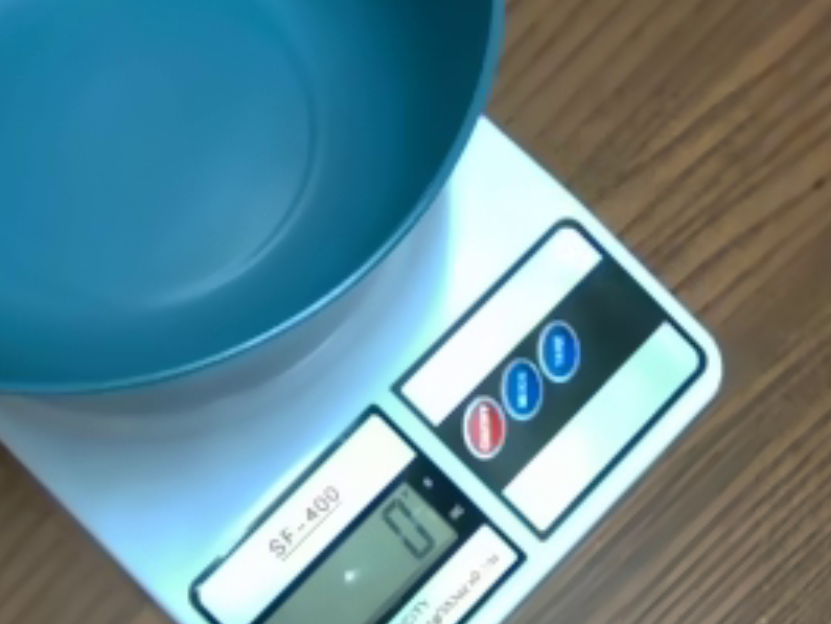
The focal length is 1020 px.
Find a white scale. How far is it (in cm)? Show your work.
Location: (337, 509)
Endpoints: (150, 590), (563, 193)
Apparent size = sqrt((563 - 150)**2 + (590 - 193)**2) = 573 px
Actual size ~ 14.9 cm
Distance from the camera = focal length * actual size / apparent size = 1020 * 14.9 / 573 = 26.5 cm
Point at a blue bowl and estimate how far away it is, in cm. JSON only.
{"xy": [58, 120], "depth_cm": 25.6}
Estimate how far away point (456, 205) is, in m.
0.27
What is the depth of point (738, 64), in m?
0.30
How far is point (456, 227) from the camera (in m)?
0.27
